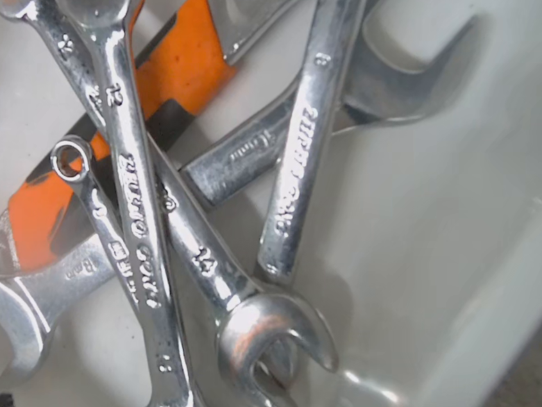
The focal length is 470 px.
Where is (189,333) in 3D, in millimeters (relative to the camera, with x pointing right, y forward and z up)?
(-25, 138, -34)

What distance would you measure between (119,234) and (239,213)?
35 millimetres

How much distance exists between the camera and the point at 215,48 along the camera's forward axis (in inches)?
4.75

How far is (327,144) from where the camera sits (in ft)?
0.371

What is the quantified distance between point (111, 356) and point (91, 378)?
1.0 centimetres

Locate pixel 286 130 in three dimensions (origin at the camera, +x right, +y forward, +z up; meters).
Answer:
(0.003, 0.118, 0.017)

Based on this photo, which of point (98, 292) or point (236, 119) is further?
point (98, 292)

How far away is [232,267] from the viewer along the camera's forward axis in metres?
0.123

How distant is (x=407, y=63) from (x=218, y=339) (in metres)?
0.077

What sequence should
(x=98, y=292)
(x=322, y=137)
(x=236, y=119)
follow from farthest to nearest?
(x=98, y=292) > (x=236, y=119) > (x=322, y=137)

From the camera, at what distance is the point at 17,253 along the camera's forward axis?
13.9 centimetres

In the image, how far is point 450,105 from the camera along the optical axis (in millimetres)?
114

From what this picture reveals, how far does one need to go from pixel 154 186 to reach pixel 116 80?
0.091 feet

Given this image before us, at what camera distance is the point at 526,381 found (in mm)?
124

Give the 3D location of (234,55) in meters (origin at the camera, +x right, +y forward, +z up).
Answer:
(-0.010, 0.120, 0.036)

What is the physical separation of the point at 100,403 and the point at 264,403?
2.45 inches

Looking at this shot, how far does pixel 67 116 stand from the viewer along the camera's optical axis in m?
0.142

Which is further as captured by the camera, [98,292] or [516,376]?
[98,292]

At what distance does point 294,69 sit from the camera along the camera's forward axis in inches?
4.88

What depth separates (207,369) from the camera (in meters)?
0.140

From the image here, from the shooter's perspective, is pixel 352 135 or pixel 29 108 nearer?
pixel 352 135

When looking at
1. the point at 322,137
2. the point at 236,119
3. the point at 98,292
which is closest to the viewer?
the point at 322,137

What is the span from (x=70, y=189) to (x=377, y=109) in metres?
0.087
